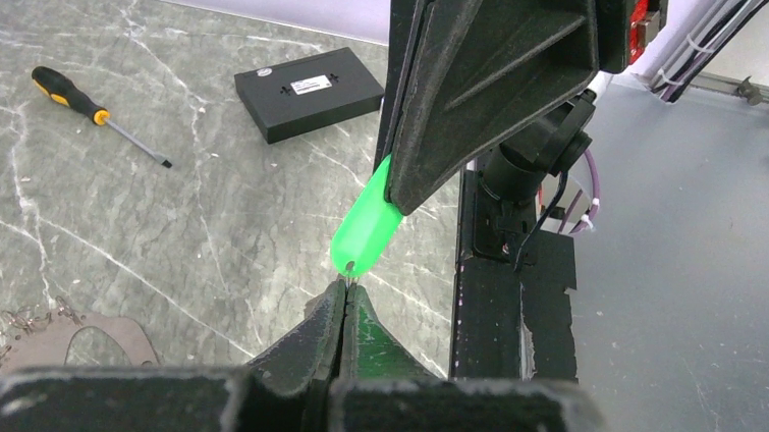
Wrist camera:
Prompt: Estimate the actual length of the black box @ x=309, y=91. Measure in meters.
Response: around 0.161 meters

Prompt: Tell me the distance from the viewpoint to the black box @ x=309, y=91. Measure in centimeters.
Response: Maybe 52.9 centimeters.

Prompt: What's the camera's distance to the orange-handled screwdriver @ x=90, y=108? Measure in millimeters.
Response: Close to 485 millimeters.

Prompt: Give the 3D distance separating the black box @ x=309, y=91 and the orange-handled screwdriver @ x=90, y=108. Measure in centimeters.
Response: That's roughly 24.5 centimeters.

